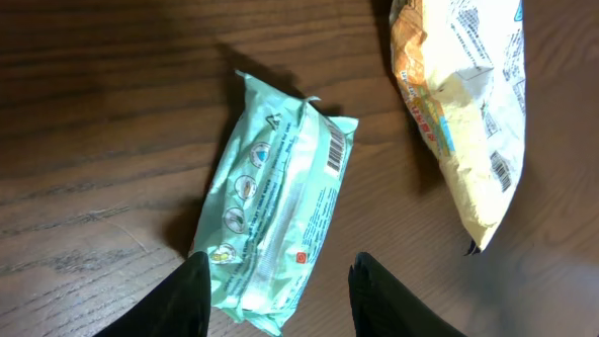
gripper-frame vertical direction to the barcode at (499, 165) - Down
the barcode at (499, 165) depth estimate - 21.4 centimetres
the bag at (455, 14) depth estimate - 18.3 centimetres
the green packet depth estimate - 15.4 centimetres
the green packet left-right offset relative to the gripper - Left by 0.3 centimetres
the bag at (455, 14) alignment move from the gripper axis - Right by 10.1 centimetres; up by 6.3 centimetres
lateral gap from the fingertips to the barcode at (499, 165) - Right by 14.6 centimetres
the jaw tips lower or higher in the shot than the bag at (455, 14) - Lower
